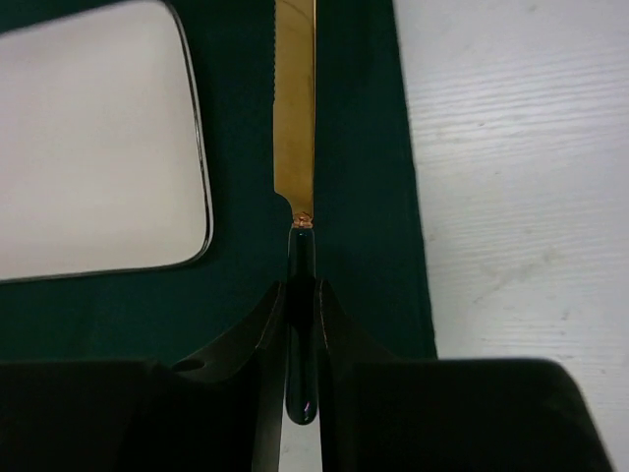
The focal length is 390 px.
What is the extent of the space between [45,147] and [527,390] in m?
0.321

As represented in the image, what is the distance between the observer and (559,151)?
20.8 cm

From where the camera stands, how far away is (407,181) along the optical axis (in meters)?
0.220

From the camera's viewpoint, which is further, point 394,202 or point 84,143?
point 84,143

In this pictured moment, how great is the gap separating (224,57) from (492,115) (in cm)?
16.1

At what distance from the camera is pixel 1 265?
0.269 metres

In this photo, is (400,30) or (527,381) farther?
(400,30)

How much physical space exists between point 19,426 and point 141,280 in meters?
0.253

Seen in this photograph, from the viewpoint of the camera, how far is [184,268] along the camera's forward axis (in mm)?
256

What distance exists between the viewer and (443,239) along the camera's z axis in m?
0.224

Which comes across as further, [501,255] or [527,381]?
[501,255]

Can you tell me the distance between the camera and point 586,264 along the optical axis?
210 millimetres

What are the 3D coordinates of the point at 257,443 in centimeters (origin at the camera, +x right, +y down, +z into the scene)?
(-1.1, 3.9, 7.4)

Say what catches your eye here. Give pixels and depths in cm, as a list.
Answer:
- plate (98, 147): 25.7 cm
- gold-bladed knife (295, 108): 13.6 cm

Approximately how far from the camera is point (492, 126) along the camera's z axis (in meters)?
0.213

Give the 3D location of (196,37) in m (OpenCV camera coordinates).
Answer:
(-0.075, -0.125, 0.239)

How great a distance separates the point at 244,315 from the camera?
249 mm

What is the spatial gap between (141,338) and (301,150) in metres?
0.201
